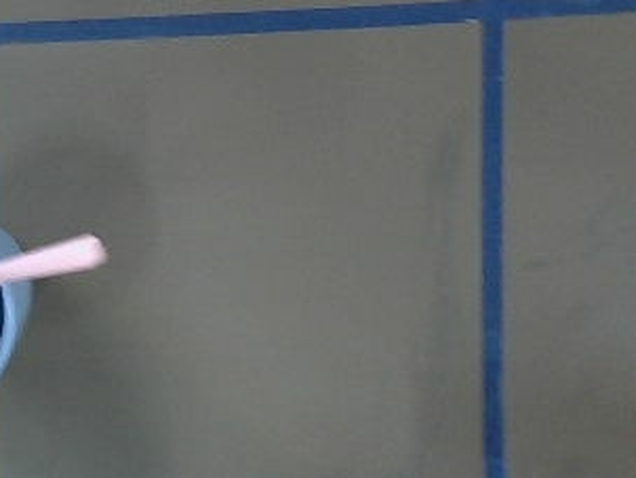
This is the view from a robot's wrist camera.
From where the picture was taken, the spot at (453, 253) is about 48 cm away.
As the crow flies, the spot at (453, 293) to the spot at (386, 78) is 11 cm.
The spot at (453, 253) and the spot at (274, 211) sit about 9 cm from each other.
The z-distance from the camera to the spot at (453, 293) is 48 cm.
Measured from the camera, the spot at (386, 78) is 46 cm away.
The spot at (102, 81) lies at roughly 45 cm from the camera.
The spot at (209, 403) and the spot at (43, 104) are 17 cm apart.
